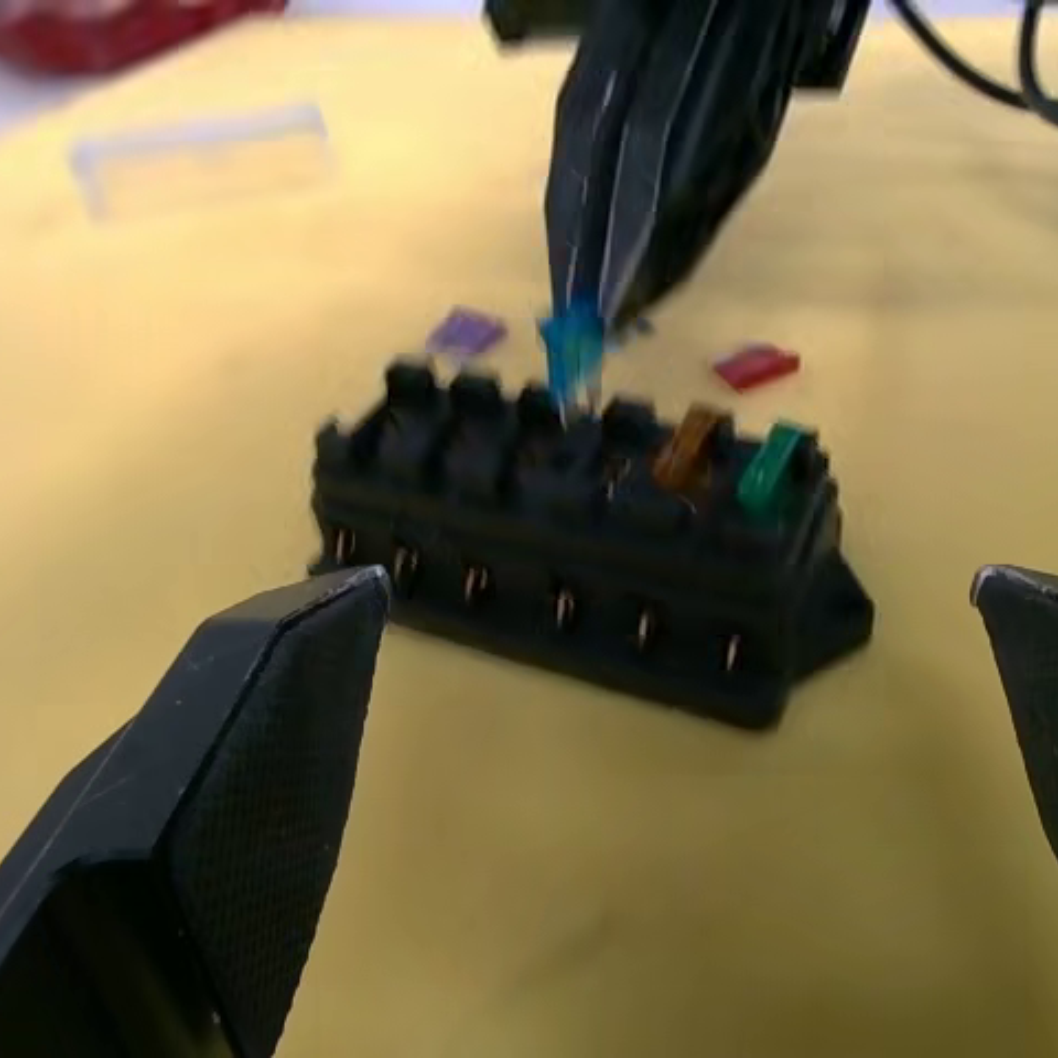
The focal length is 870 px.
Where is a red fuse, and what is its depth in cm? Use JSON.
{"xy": [757, 369], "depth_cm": 22.8}
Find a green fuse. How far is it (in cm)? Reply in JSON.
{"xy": [770, 468], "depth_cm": 14.3}
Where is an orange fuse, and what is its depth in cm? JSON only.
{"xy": [686, 444], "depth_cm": 14.9}
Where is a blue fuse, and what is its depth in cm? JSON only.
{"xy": [569, 355], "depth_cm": 14.3}
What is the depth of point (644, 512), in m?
0.143
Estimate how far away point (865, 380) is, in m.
0.228
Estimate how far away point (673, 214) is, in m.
0.139
